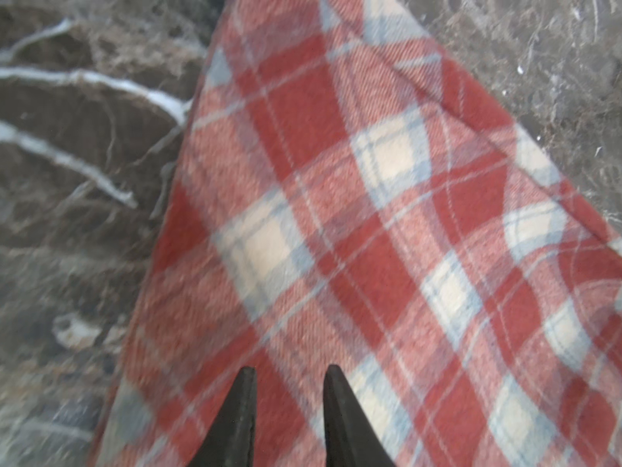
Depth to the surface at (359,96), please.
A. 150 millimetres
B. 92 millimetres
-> A.
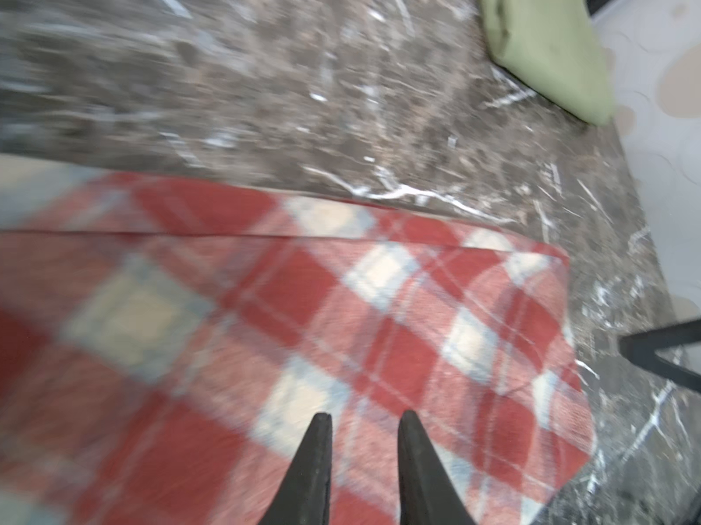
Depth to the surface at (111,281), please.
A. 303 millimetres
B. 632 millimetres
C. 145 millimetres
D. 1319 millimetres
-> C.
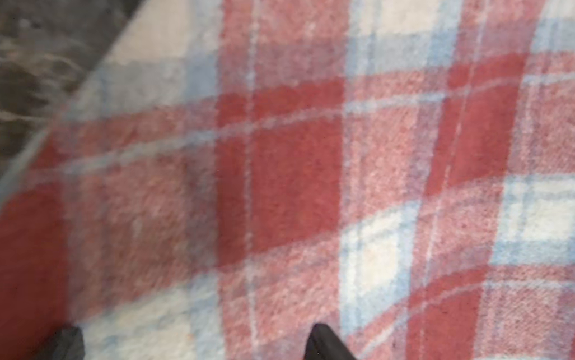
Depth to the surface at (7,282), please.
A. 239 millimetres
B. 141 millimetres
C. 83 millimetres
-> C.
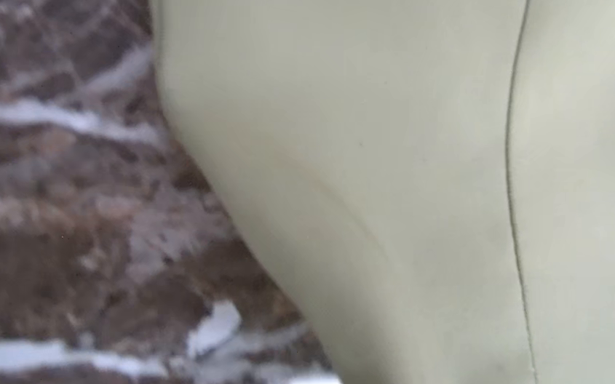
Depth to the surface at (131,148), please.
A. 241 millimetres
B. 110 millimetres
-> B.
